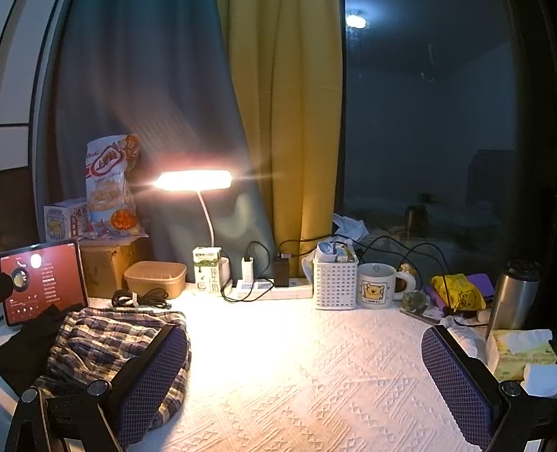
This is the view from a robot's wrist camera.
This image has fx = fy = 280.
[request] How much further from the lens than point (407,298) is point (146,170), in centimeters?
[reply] Approx. 15.6 cm.
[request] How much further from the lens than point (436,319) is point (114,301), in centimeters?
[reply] Approx. 8.5 cm.
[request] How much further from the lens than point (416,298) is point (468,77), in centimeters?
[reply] Approx. 10.6 cm.
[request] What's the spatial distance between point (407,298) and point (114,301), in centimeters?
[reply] Approx. 65.9 cm.
